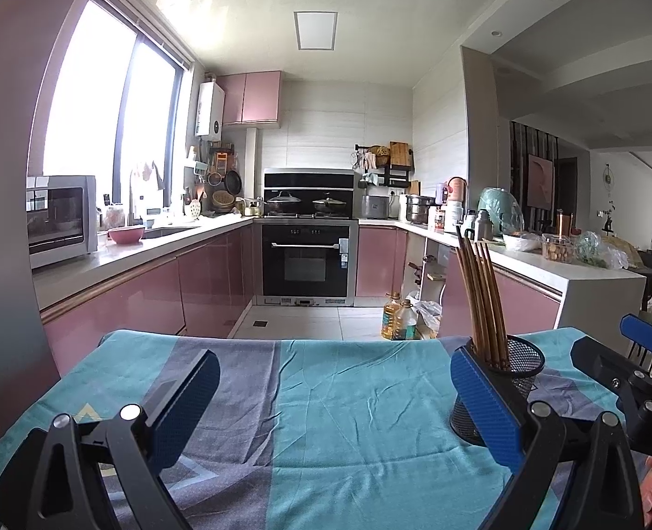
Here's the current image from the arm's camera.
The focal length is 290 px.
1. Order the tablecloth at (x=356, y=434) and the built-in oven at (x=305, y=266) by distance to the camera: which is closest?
The tablecloth.
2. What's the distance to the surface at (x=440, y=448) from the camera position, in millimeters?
232 millimeters.
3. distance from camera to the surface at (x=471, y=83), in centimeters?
154.6 centimeters.
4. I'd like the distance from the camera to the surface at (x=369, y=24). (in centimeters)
151.5 centimeters.
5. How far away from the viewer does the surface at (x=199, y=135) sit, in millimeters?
2184 millimeters.
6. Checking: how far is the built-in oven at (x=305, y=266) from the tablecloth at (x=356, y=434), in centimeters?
227.3 centimeters.
